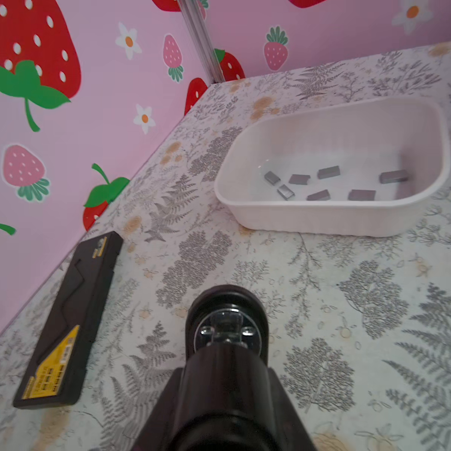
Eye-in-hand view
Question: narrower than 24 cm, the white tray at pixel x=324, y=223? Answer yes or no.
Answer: Yes.

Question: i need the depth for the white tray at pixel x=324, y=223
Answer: Roughly 28.0 cm.

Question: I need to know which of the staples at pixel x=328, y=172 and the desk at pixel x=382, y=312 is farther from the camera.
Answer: The staples.

